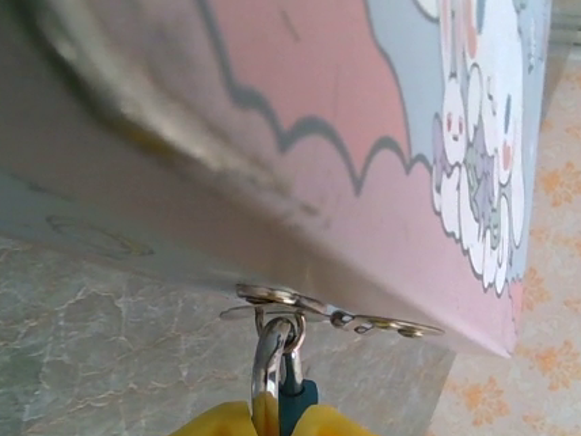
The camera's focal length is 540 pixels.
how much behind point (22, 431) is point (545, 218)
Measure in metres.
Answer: 0.535
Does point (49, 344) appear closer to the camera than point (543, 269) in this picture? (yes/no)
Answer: yes
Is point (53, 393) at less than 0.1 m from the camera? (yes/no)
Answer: no
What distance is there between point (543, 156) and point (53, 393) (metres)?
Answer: 0.690
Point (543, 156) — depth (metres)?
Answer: 0.701
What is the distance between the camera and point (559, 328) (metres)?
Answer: 0.629
